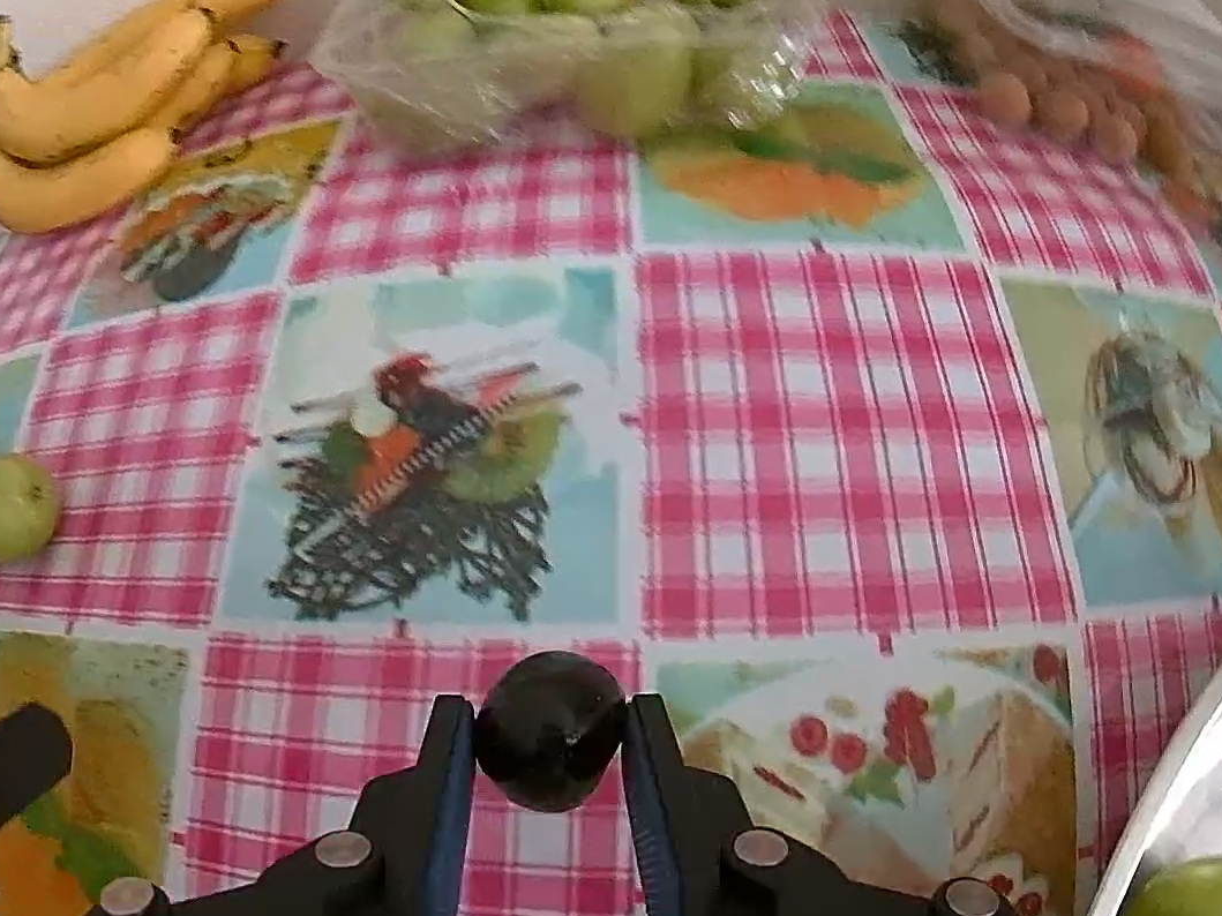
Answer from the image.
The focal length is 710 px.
Q1. Is the dark round fruit at (553, 718)'s width bigger than 10 mm? (Y/N)
A1. Y.

Q2. Give me the range from the camera to the dark round fruit at (553, 718). Report lengths in millimeters. A rough figure will do.
A2. Approx. 109 mm.

